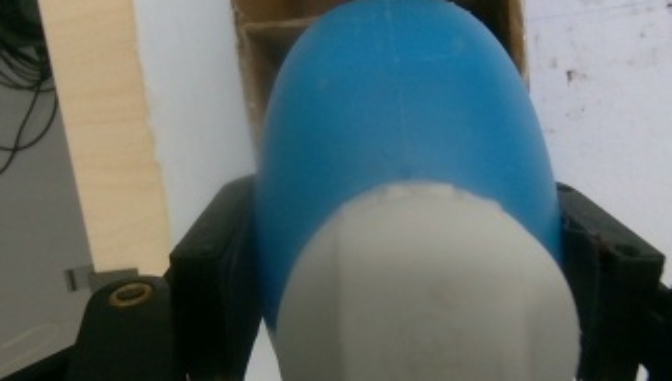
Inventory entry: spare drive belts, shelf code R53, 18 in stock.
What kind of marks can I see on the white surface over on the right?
It has a few small dark specks and smudges.
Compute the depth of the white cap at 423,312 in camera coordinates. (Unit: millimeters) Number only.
54
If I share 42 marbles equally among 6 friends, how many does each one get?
7 marbles
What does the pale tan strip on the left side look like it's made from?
It looks like it's made of wood.
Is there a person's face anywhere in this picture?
No, there's no face in the picture.
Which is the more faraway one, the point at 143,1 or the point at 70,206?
point at 70,206
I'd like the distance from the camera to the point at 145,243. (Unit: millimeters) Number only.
383
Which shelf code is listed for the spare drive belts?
R53
